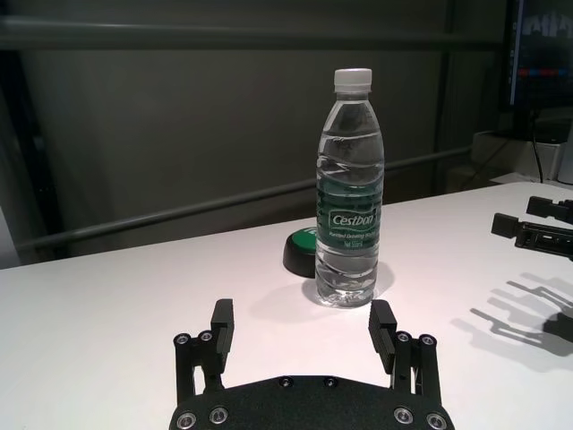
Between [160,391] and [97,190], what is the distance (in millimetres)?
697

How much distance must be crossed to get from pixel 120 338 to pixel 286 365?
0.513ft

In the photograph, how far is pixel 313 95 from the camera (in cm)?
99.9

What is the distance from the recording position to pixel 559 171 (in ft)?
2.904

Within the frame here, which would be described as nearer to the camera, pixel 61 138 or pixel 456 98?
pixel 61 138

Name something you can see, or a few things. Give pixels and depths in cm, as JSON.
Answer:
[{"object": "green label", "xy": [351, 216], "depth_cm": 31.1}]

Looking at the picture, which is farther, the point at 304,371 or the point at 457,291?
the point at 457,291

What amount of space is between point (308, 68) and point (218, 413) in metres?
0.987

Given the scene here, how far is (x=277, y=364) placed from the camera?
0.285 m

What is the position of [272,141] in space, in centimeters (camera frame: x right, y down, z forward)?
(-3.1, -20.5, 99.1)

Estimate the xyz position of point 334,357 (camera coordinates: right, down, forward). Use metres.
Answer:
(0.042, 0.118, 0.289)

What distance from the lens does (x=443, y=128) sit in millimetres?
1196

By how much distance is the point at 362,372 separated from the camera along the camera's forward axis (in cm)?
27.3

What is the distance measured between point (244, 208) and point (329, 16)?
1.849 feet

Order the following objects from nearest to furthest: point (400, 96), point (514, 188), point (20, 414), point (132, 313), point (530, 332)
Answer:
point (20, 414)
point (530, 332)
point (132, 313)
point (514, 188)
point (400, 96)

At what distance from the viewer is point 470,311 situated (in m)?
0.336

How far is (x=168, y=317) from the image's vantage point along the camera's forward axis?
0.345 meters

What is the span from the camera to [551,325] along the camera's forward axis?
0.312 meters
